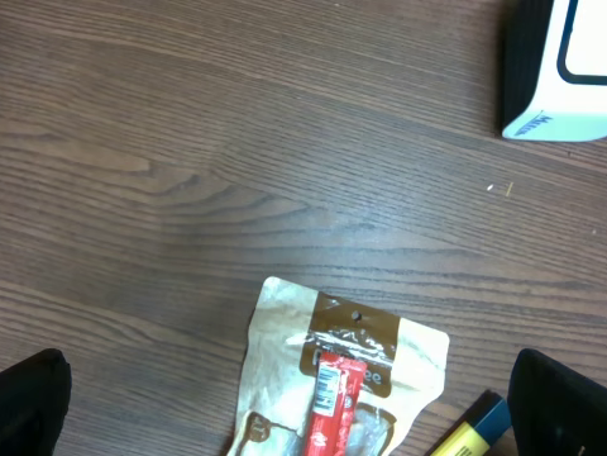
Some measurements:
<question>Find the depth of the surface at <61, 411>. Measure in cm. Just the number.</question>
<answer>8.8</answer>
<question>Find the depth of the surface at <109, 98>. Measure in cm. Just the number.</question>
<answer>32.3</answer>
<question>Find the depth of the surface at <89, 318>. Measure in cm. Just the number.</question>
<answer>31.5</answer>
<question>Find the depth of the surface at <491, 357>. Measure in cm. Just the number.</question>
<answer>33.7</answer>
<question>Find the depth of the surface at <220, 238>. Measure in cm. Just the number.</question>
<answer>32.5</answer>
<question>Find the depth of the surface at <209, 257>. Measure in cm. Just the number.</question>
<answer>32.3</answer>
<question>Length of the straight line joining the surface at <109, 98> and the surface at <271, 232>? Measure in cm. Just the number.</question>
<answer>17.0</answer>
